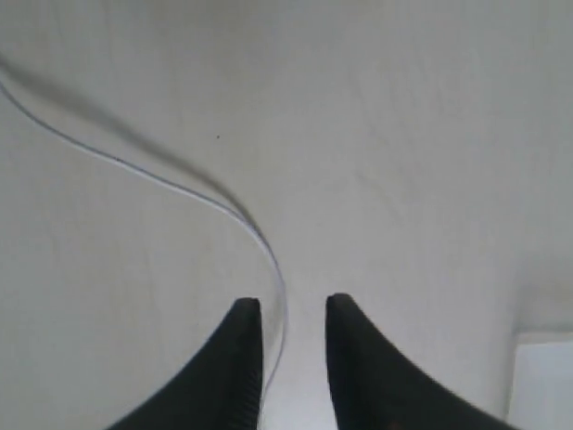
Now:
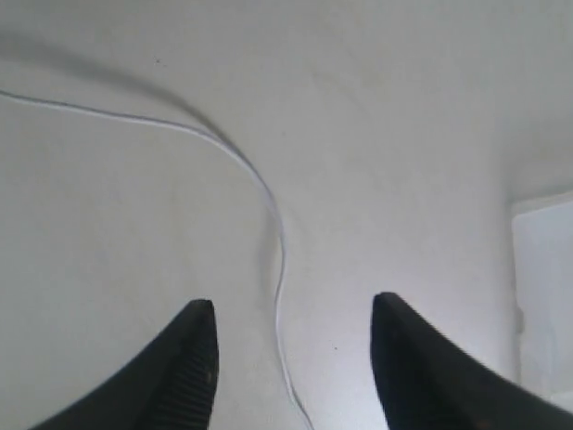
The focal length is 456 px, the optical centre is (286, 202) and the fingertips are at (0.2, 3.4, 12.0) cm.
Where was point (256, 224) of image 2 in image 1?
[266, 305]
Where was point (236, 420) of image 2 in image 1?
out of view
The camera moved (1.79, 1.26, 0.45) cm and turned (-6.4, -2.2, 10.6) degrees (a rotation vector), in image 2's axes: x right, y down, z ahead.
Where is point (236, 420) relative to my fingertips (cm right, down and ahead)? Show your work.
Match in image 1: out of view, so can't triangulate
Depth ~ 22.3 cm
Right of the camera ~ -2.4 cm
Down from the camera ~ 10.5 cm
Offset = (right, down, depth) - fingertips = (-2.4, 10.5, 22.3) - (0.2, 3.4, 12.0) = (-2.6, 7.1, 10.3) cm
Is that point where the fingertips would close? no
